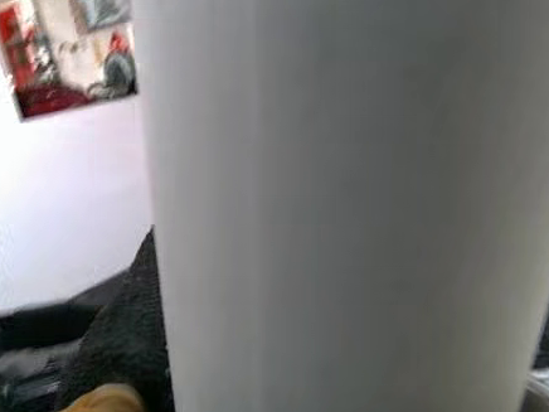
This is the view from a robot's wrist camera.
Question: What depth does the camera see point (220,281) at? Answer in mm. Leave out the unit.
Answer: 54

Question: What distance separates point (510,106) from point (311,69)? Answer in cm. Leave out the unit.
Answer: 1.8

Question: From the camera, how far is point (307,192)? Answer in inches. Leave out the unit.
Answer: 1.8

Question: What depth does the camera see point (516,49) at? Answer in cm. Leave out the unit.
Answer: 4.3

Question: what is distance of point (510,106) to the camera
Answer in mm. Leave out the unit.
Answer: 45

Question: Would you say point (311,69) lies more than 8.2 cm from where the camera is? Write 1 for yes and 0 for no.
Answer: 0

